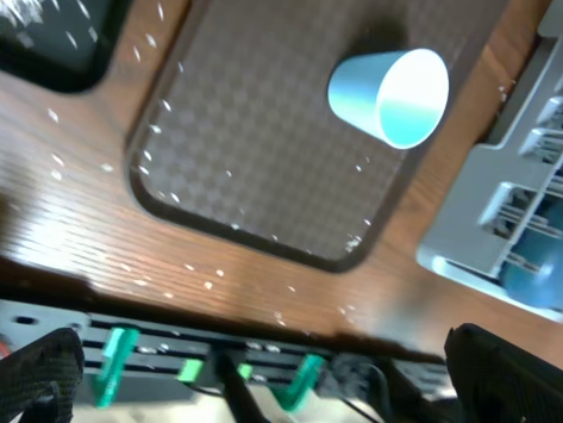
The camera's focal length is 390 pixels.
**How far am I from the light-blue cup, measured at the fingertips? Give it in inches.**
Approximately 10.0 inches.

